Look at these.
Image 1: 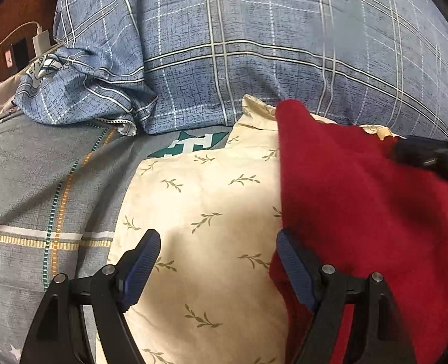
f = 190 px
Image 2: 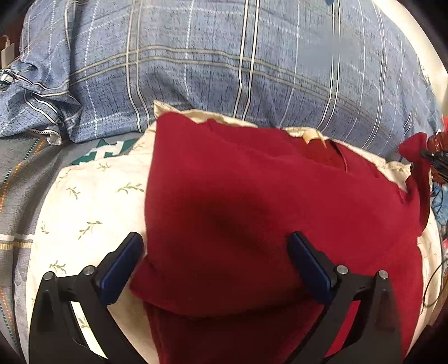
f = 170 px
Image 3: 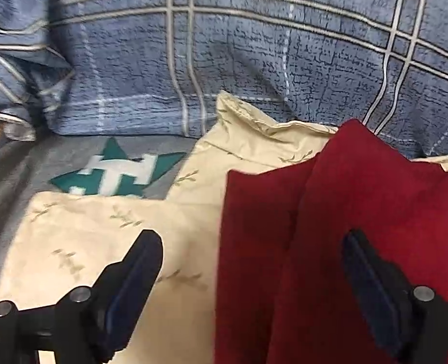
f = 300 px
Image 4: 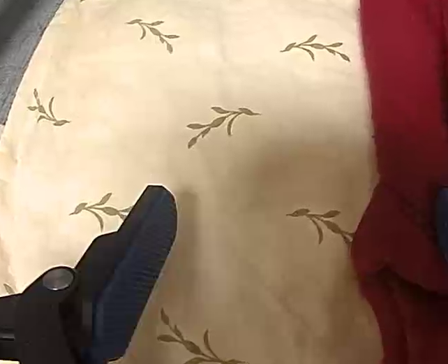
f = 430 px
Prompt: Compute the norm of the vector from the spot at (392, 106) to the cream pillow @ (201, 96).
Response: Roughly 6.9 cm.

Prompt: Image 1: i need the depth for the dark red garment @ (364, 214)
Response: Its depth is about 10.6 cm.

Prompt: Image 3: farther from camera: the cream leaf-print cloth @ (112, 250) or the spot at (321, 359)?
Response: The cream leaf-print cloth @ (112, 250).

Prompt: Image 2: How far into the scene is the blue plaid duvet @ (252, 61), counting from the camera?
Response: It's roughly 17.4 cm from the lens.

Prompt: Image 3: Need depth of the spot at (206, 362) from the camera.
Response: Close to 12.4 cm.

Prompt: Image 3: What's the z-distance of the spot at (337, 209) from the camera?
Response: Close to 13.7 cm.

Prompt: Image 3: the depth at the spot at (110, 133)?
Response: Maybe 23.0 cm.

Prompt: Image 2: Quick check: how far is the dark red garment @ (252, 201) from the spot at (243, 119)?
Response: roughly 16.2 cm

